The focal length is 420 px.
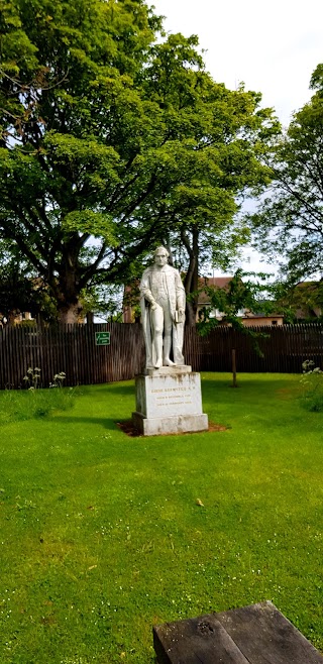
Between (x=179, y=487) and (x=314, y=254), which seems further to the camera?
(x=314, y=254)

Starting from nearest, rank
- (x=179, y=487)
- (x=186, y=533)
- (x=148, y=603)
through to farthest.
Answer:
(x=148, y=603) < (x=186, y=533) < (x=179, y=487)

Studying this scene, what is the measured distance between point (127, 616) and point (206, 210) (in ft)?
42.7

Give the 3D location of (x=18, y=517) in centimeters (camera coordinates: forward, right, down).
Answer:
(450, -155, 201)

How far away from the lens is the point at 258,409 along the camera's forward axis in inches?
406

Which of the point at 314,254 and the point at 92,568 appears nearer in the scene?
the point at 92,568

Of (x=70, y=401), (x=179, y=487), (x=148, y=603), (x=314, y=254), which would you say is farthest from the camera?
(x=314, y=254)

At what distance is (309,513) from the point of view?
4.41 m

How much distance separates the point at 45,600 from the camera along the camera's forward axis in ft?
10.2

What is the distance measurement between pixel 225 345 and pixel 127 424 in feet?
40.1

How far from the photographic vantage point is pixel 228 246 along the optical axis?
69.7ft

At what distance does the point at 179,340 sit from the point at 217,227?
31.3 ft

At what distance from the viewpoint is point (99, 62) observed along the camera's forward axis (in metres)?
14.1

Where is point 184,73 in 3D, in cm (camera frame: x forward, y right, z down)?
(1588, 87, -990)

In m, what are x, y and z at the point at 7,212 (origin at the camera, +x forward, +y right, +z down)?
(16.45, -6.10, -4.74)

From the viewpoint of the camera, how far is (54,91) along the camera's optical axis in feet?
44.1

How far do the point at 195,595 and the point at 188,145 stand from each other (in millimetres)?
13668

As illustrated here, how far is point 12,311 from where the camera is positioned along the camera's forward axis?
76.7ft

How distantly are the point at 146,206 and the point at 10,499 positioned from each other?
45.2ft

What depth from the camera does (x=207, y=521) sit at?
429cm

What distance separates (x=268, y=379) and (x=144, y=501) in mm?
12543

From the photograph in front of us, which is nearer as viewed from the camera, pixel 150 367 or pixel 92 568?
pixel 92 568

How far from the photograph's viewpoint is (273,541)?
3.87 m
